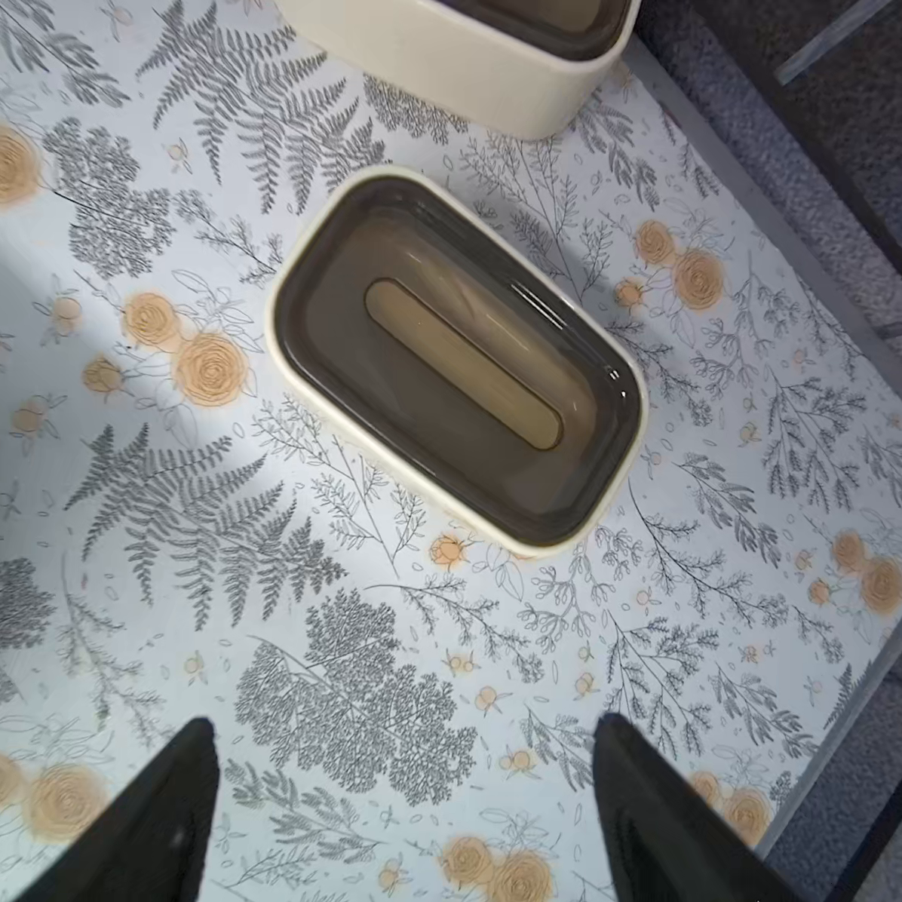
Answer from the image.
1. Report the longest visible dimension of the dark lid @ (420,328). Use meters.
About 0.191 m.
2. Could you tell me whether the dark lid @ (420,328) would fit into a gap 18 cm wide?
Yes.
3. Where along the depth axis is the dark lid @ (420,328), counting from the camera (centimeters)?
It's 25.5 cm away.
